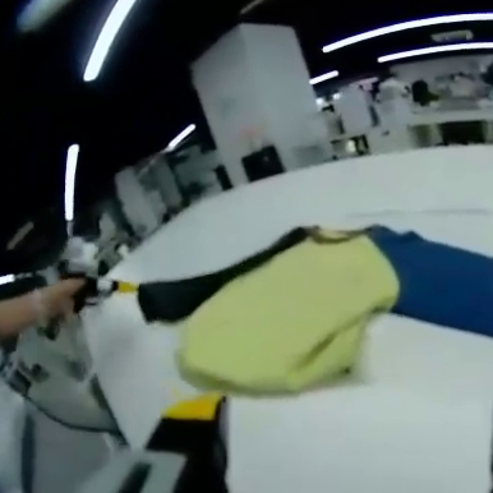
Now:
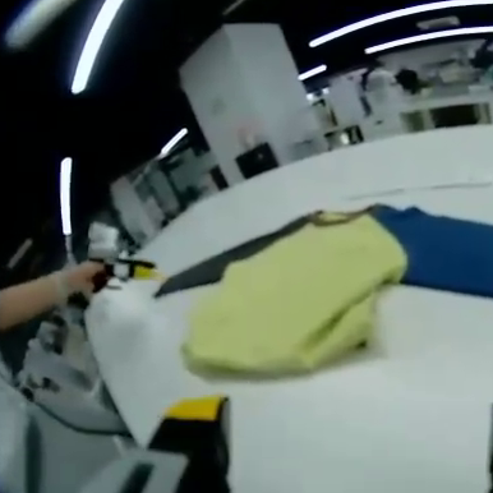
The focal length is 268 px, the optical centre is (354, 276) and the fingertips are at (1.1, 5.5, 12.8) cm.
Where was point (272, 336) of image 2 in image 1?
[264, 353]
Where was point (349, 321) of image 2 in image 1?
[337, 347]
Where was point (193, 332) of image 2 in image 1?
[188, 341]
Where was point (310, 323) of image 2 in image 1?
[301, 345]
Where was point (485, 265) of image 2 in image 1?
[477, 299]
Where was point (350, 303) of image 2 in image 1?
[339, 328]
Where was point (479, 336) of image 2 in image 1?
[462, 371]
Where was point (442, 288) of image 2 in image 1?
[431, 320]
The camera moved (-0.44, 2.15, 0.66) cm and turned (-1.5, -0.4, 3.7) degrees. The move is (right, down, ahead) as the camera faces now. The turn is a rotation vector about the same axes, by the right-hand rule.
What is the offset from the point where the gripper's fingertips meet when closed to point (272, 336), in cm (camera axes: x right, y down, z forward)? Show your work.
In image 1: (264, 353)
Lens distortion: too large to triangulate
Depth ≈ 27.8 cm
Right of the camera ≈ -9.0 cm
Down from the camera ≈ 6.6 cm
From the fingertips = (right, down, depth) − fingertips = (-9.0, 6.6, 27.8) − (1.1, 5.5, 12.8) = (-10.1, 1.1, 15.0) cm
Between the fingers? no
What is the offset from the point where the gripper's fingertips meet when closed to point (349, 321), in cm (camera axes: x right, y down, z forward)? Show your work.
In image 1: (337, 347)
Lens distortion: too large to triangulate
Depth ≈ 26.0 cm
Right of the camera = (x − centre x) × depth / focal length = (349 − 354) × 26.0 / 268 = -0.5 cm
Down from the camera = (y − centre y) × depth / focal length = (321 − 276) × 26.0 / 268 = 4.4 cm
From the fingertips = (right, down, depth) − fingertips = (-0.5, 4.4, 26.0) − (1.1, 5.5, 12.8) = (-1.6, -1.1, 13.2) cm
Between the fingers? no
